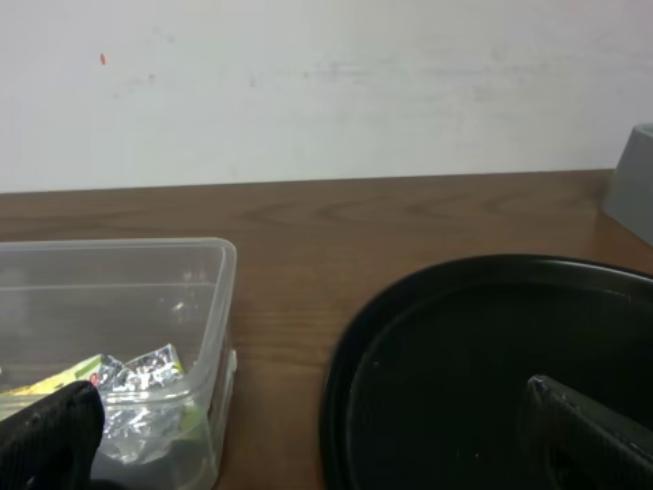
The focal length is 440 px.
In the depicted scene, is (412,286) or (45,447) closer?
(45,447)

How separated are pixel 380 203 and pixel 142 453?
411 millimetres

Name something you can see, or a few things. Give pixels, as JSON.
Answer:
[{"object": "foil", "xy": [139, 381]}]

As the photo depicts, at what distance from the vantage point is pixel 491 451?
0.262 m

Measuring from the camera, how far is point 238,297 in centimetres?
39.3

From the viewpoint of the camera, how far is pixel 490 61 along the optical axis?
1.845 ft

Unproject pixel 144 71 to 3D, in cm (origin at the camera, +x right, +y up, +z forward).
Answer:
(-21.7, 20.7, 51.9)

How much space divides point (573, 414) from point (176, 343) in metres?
0.297

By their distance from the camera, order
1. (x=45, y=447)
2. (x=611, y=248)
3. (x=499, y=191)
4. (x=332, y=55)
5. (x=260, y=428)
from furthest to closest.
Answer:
(x=499, y=191) → (x=332, y=55) → (x=611, y=248) → (x=260, y=428) → (x=45, y=447)

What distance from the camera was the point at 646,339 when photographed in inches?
13.56

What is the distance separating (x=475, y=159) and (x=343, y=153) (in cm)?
18.9

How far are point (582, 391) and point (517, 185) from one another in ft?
1.189

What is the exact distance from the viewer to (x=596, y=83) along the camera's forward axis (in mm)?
593

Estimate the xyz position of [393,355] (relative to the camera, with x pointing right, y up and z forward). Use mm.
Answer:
(49, -82, 327)

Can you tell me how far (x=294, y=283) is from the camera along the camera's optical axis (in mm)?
412

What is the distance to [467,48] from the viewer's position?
55.0 cm

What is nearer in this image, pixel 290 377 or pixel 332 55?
pixel 290 377

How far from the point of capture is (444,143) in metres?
0.611
